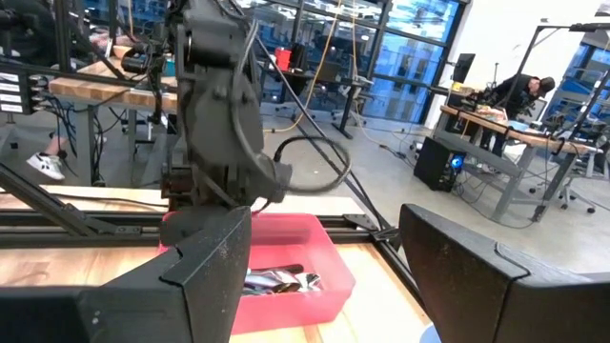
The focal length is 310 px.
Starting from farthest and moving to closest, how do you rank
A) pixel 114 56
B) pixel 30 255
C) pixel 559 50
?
pixel 559 50 → pixel 114 56 → pixel 30 255

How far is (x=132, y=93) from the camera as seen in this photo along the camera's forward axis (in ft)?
4.351

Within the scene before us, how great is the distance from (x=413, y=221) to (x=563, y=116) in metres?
3.769

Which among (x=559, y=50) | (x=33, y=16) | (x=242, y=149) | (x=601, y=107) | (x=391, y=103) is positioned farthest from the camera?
(x=391, y=103)

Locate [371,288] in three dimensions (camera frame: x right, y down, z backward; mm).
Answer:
(112, 199, -515)

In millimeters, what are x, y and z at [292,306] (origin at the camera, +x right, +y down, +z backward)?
(-15, 174, -391)

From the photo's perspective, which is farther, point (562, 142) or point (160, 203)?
point (562, 142)

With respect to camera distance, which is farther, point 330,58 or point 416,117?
point 416,117

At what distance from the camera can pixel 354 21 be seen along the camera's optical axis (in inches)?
178.97

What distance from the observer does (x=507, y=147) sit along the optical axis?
3.158m

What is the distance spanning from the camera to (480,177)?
3.180 metres

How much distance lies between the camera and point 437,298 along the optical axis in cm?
9.2

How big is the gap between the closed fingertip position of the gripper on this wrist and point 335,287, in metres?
0.379

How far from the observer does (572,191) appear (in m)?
3.945

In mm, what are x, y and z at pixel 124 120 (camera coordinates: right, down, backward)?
(-1569, -422, -2694)

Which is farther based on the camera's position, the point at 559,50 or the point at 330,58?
the point at 330,58

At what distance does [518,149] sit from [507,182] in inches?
14.70

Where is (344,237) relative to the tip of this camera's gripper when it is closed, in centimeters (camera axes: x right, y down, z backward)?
(7.0, 11.8, -50.6)

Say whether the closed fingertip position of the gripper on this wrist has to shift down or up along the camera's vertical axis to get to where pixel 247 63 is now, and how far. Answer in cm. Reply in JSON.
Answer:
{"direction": "up", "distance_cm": 12.4}

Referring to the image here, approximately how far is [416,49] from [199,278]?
18.895 ft

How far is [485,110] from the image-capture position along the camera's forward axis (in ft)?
10.939

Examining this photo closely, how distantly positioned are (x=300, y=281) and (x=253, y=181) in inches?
8.38

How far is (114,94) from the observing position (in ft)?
4.288

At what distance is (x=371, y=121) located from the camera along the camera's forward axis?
5403 mm

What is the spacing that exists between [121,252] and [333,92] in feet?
15.145

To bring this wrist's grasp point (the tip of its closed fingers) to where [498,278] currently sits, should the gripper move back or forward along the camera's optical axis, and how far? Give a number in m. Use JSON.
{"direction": "back", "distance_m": 0.043}

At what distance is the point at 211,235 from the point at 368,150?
4.196 metres
